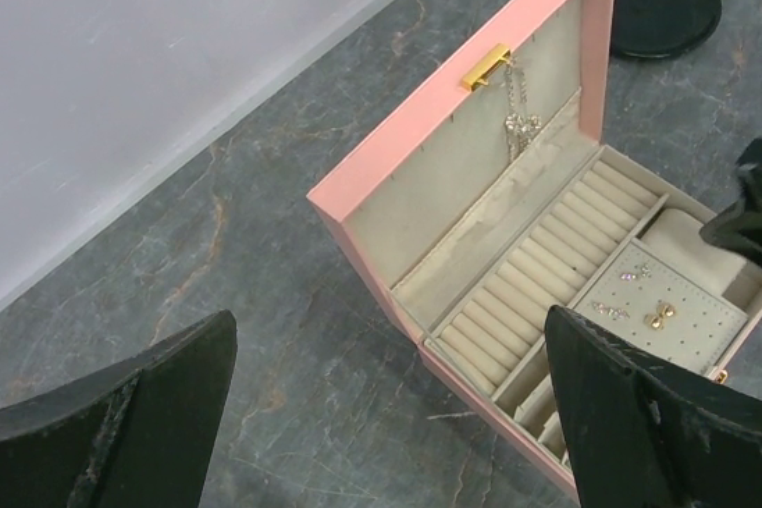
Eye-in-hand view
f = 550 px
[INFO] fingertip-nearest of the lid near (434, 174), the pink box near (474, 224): the lid
